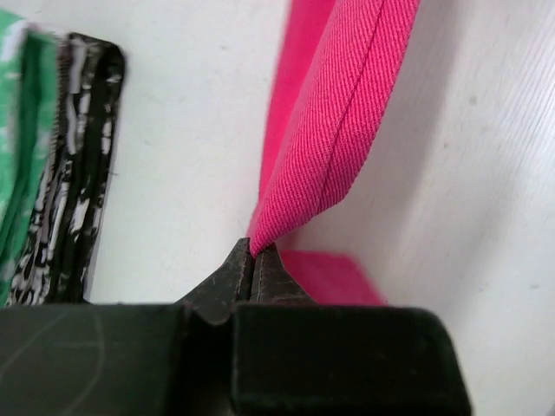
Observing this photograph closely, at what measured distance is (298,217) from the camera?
127 mm

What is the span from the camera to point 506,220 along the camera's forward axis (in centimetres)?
24.5

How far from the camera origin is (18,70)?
10.62 inches

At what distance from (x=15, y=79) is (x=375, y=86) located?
0.29 m

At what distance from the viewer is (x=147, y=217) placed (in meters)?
0.37

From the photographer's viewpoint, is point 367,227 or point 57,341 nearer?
point 57,341

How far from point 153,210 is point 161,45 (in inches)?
6.54

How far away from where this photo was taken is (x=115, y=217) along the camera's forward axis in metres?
0.38

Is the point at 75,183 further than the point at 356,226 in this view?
Yes

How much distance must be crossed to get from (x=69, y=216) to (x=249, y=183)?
7.96 inches

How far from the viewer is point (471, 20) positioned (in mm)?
237

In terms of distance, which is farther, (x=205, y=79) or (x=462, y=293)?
(x=205, y=79)

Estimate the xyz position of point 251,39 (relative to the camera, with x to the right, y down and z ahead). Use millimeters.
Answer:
(-18, -152, 298)

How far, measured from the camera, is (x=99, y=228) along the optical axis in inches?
15.60

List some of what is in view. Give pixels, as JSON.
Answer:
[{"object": "pink fabric", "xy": [338, 131]}]

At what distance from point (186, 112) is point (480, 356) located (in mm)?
333

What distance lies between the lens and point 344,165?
12.1cm

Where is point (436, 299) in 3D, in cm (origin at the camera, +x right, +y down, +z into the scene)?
(13.2, 7.0, 27.0)
